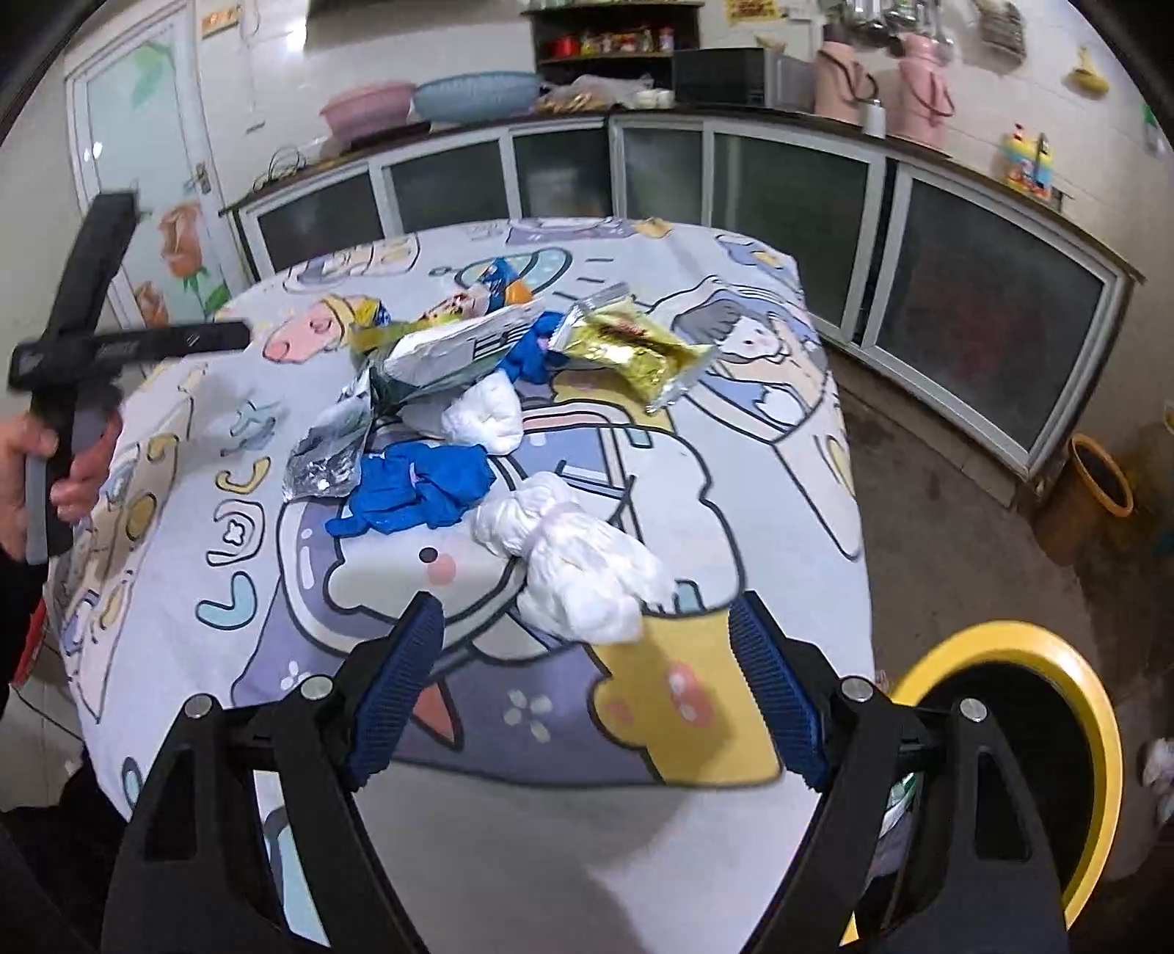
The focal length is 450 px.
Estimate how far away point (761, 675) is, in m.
0.089
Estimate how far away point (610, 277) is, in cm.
43.6
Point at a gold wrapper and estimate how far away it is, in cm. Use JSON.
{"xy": [630, 352], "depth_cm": 26.5}
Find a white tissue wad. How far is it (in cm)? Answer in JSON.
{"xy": [579, 565], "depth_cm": 16.7}
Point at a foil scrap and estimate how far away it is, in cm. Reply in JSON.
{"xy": [326, 456], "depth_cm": 22.7}
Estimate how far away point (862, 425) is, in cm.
105.9
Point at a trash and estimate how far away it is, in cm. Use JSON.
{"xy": [478, 410], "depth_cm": 24.4}
